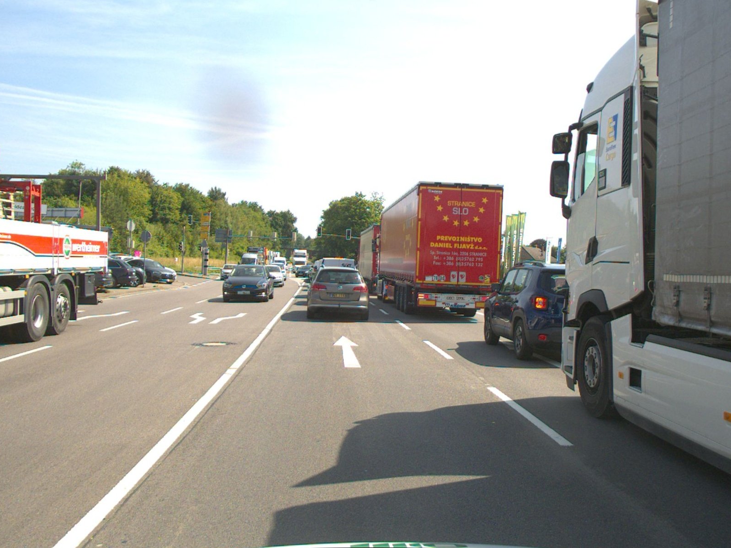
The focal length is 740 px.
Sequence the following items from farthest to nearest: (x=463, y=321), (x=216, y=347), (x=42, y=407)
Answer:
(x=463, y=321) → (x=216, y=347) → (x=42, y=407)

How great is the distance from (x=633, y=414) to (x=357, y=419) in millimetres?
2638

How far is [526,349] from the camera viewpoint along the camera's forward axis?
12510mm

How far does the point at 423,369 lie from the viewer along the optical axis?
10.9 meters

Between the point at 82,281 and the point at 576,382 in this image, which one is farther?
the point at 82,281

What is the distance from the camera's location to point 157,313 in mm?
22442

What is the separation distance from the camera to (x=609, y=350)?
7.39 m

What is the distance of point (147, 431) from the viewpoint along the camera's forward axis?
6735 mm

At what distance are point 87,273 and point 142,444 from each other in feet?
37.1

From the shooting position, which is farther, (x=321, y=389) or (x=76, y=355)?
(x=76, y=355)

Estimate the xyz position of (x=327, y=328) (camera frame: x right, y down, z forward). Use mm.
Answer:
(-906, 1243, 17572)

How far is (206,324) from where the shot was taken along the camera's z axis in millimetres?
18100

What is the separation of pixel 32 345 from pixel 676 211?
1137 centimetres

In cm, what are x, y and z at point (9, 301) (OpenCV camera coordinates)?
(-614, 45, 1278)

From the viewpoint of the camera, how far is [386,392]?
885cm

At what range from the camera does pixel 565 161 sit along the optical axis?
8610 mm

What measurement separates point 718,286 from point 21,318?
38.0 ft

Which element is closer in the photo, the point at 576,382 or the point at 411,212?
the point at 576,382

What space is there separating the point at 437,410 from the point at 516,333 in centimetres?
546

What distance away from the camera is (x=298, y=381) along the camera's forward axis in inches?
379

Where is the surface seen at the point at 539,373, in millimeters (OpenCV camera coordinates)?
(2548, 1396, 10791)

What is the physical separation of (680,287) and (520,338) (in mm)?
7036

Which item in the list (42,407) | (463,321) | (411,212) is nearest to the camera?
(42,407)
